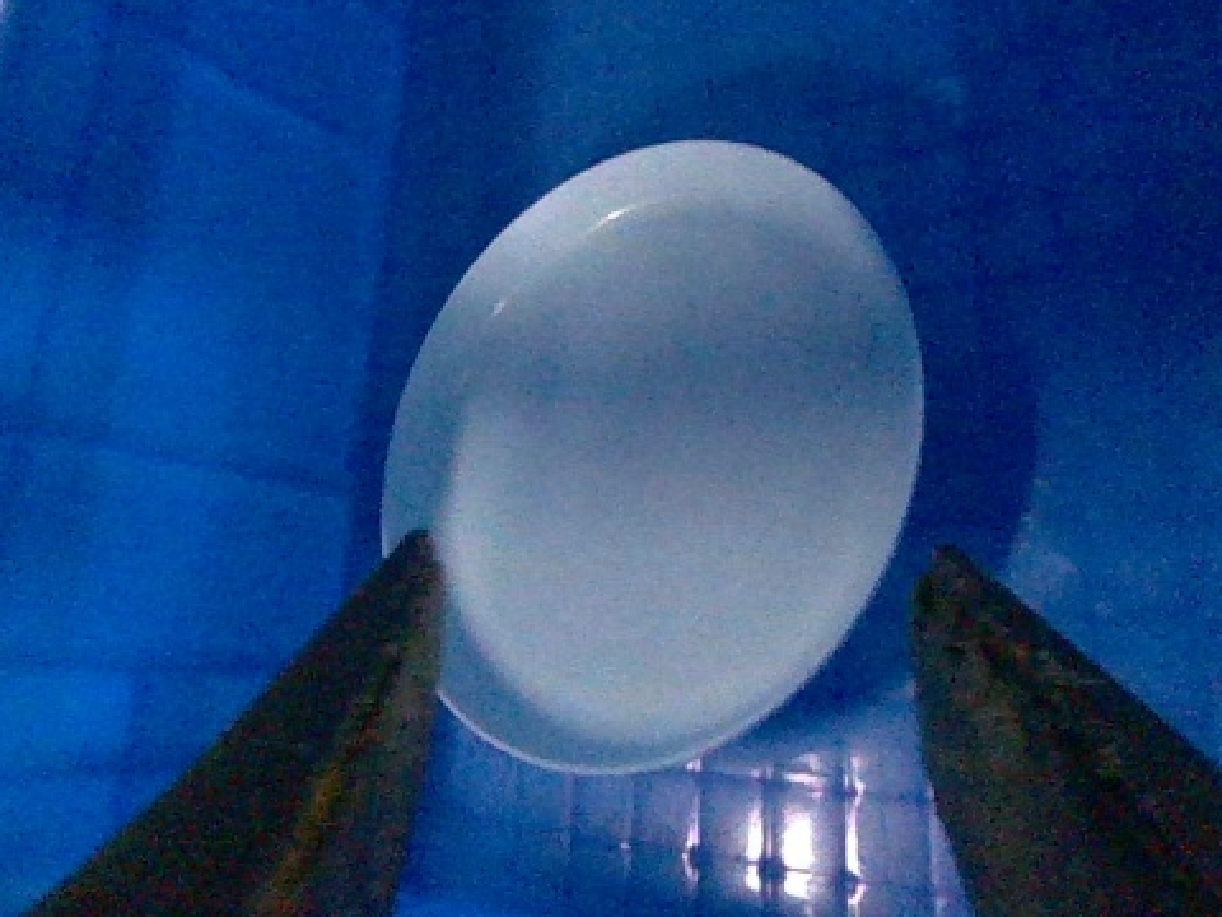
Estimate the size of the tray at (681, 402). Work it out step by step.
True span ~ 18.7 cm
Edges: (508, 750), (801, 164)
Apparent span = sqrt((801 - 508)**2 + (750 - 164)**2) = 655 px
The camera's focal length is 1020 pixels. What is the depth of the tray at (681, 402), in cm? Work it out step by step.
Depth = focal length * true span / apparent span = 1020 * 18.7 / 655 = 29.1 cm
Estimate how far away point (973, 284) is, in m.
0.285
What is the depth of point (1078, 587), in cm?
24.7
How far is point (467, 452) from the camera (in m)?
0.355
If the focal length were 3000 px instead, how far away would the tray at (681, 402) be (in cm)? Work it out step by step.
Depth = focal length * true span / apparent span = 3000 * 18.7 / 655 = 85.6 cm
